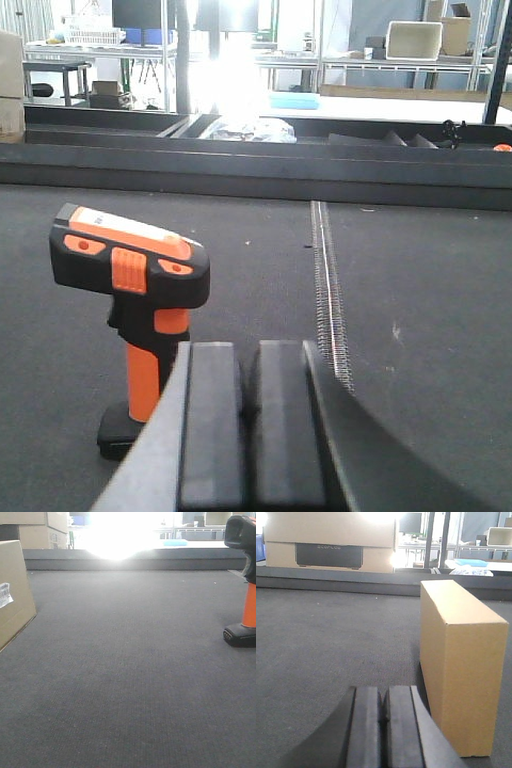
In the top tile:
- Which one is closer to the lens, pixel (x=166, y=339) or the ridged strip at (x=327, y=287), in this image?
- pixel (x=166, y=339)
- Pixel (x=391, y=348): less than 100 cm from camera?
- yes
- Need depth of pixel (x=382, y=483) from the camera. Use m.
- around 0.073 m
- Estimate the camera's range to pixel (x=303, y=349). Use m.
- around 0.113 m
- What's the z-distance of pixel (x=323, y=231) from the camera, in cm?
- around 82.0 cm
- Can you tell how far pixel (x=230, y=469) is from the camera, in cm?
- around 8.1 cm
